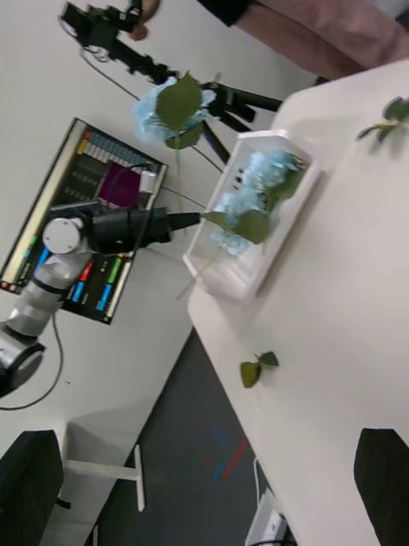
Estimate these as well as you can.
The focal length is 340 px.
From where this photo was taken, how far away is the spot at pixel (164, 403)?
2.88 meters
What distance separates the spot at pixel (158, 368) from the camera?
2.88 meters
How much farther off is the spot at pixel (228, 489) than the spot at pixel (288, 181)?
1.01 meters
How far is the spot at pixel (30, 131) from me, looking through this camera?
2.07 meters
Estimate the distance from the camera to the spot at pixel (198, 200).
2.44 meters
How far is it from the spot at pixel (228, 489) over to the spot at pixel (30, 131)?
2.39 meters
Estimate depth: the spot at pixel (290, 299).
0.65 meters
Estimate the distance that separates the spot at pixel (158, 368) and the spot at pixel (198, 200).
1.45 meters
